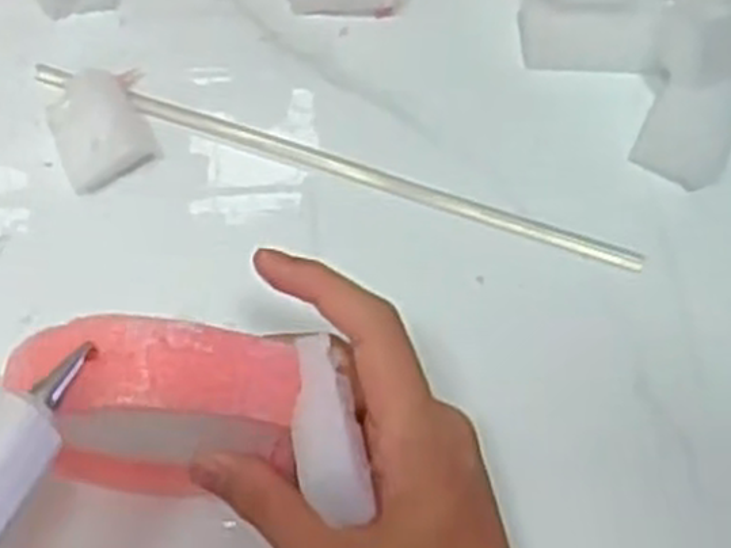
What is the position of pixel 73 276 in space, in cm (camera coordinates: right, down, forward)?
(-11.9, 0.1, 43.5)

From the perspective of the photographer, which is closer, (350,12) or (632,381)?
(632,381)

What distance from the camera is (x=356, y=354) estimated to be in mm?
337

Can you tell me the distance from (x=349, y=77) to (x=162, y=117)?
85 mm

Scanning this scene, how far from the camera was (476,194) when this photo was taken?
1.525ft

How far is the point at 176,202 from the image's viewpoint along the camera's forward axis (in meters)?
0.452

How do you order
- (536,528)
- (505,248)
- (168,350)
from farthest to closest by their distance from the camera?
(505,248)
(536,528)
(168,350)

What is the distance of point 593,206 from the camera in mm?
467

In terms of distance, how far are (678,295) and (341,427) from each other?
0.628 ft

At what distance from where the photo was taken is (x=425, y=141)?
1.545 ft

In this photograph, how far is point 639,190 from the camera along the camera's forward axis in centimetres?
47.2

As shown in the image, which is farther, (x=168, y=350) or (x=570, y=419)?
(x=570, y=419)

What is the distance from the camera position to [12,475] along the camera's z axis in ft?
0.880

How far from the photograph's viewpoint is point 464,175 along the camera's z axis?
1.534 ft

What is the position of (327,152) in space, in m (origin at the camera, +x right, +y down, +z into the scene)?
(-0.016, -0.052, 0.467)

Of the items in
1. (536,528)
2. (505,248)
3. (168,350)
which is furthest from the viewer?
(505,248)

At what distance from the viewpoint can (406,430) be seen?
33.7cm

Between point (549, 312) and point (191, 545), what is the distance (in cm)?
16.7

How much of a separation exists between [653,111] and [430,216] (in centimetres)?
11.2

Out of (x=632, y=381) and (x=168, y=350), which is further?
(x=632, y=381)

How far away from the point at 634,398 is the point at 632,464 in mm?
26

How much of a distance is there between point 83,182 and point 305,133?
0.098 metres

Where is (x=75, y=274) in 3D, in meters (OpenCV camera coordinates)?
(-0.118, 0.001, 0.434)
